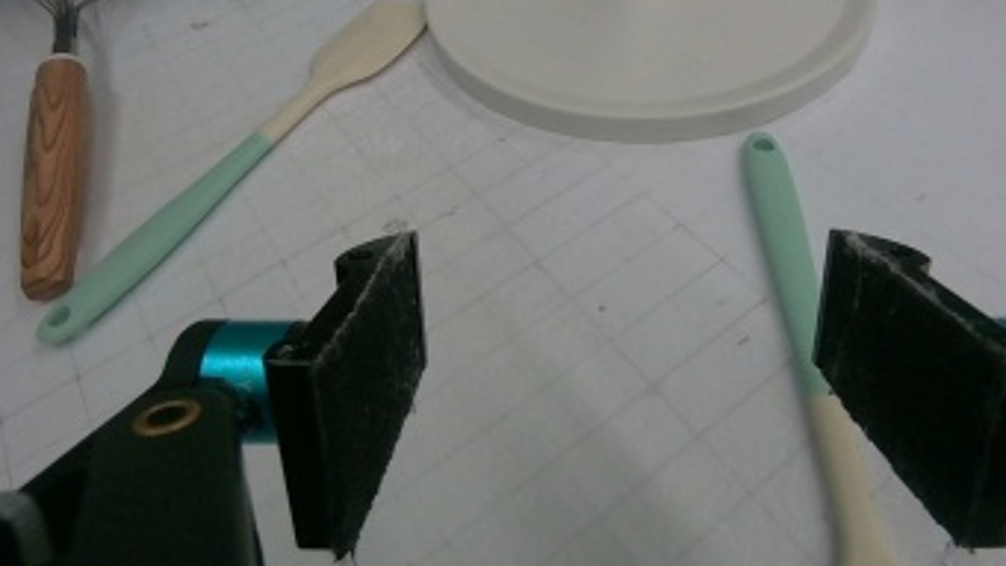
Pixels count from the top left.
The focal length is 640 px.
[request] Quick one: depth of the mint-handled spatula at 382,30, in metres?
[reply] Looks like 0.305 m.
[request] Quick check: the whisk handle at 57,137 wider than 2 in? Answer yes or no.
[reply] No
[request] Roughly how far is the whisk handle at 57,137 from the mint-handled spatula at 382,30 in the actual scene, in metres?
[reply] I'd say 0.140 m.
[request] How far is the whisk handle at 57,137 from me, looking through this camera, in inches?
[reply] Close to 9.9 in.
